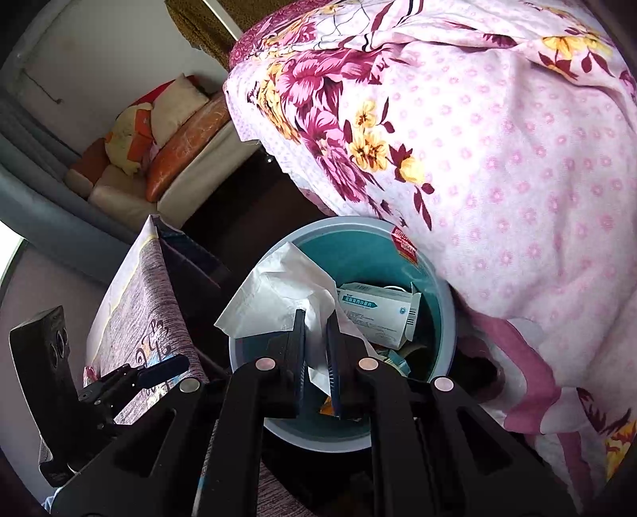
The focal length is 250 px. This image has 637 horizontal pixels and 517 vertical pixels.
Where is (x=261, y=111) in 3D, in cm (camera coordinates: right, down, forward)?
(-8.5, -22.9, 33.4)

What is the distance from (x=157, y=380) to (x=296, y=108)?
0.30m

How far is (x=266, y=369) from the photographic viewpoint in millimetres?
71

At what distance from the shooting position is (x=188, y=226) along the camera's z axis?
1.22 metres

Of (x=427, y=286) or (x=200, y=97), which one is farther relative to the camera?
(x=200, y=97)

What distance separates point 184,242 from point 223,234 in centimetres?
61.9

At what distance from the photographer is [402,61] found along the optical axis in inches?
4.78

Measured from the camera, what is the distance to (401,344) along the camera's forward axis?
0.26 m

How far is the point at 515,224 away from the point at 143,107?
1.73m

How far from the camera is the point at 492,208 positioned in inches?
3.27

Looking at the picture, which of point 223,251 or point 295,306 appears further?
point 223,251

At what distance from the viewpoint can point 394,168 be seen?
143 mm

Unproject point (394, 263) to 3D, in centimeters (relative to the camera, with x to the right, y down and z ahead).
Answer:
(9.1, 0.8, 27.2)

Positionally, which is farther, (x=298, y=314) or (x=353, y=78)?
(x=353, y=78)

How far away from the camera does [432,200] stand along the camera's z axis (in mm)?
126

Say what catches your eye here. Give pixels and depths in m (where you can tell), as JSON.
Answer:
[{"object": "round teal bin", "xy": [434, 278]}, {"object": "white tissue", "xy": [279, 294], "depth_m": 0.126}, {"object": "white medicine box", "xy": [378, 314], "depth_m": 0.298}]

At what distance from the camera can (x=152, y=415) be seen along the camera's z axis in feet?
0.15
